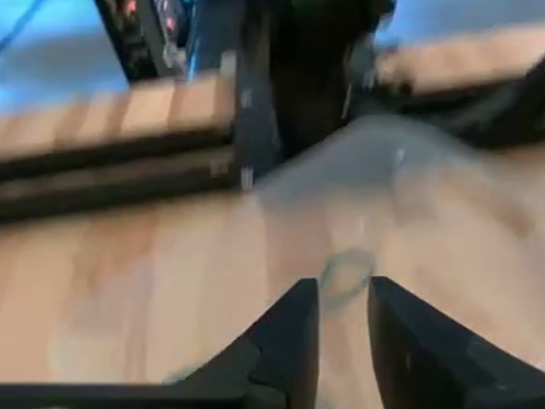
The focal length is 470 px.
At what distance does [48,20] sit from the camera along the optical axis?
125.35 inches

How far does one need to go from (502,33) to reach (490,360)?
0.481 meters

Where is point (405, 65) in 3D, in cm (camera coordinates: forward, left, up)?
(44.1, -12.7, 13.2)

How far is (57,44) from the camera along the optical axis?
286.9 cm

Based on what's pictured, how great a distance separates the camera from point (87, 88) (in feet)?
7.804

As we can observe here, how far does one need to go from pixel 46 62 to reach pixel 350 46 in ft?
9.193

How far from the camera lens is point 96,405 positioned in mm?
35

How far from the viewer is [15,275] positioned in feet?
1.085

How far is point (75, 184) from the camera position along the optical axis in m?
0.377

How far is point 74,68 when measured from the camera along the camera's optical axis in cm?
257.8

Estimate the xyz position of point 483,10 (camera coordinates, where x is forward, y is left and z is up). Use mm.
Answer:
(2427, -1122, 1028)

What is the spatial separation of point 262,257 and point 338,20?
150 millimetres

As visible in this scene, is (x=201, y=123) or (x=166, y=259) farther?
(x=201, y=123)

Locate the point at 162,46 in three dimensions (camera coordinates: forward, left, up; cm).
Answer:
(153.3, 34.7, 50.3)

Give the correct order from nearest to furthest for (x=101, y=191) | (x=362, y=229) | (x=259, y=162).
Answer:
(x=362, y=229) < (x=259, y=162) < (x=101, y=191)

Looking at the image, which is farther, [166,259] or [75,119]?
[75,119]

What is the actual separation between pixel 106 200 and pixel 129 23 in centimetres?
188.1

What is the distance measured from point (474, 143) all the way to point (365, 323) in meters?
0.163

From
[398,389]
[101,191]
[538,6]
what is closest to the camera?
[398,389]

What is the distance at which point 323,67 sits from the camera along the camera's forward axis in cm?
28.9

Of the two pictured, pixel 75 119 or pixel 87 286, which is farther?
pixel 75 119

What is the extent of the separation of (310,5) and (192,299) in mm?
182

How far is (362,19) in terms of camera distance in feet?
0.896
